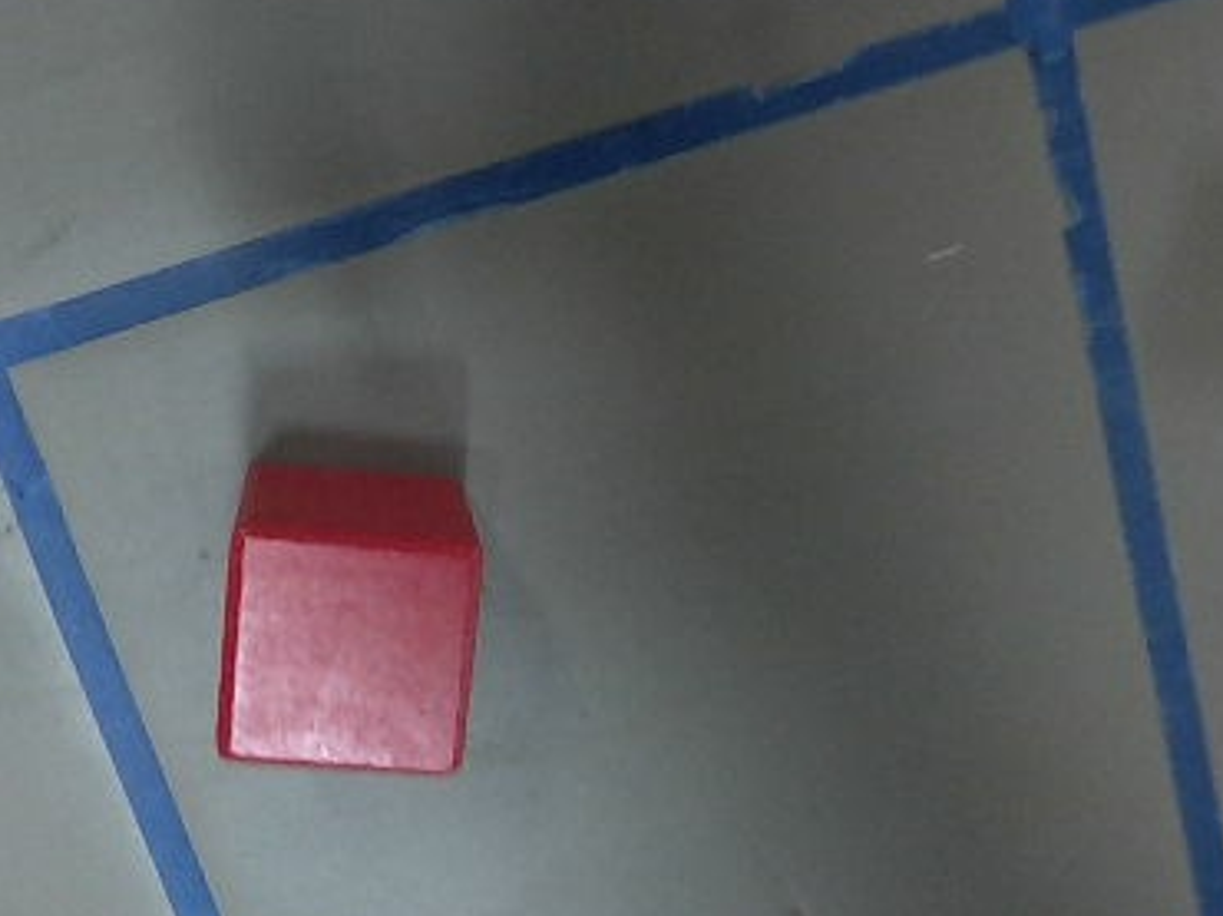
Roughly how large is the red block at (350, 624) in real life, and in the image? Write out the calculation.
Physical span ≈ 6.3 cm
Edges: (339, 764), (363, 474)
Span in pixels = sqrt((363 - 339)^2 + (764 - 474)^2) = 291 px
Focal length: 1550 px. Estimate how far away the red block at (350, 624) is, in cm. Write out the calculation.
Distance from the camera = focal length * physical span / span in pixels = 1550 * 6.3 / 291 = 33.6 cm
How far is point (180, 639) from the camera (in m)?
0.366
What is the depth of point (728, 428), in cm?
35.6
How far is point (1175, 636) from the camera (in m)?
0.380
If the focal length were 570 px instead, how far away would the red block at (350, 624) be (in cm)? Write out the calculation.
Distance from the camera = focal length * physical span / span in pixels = 570 * 6.3 / 291 = 12.3 cm
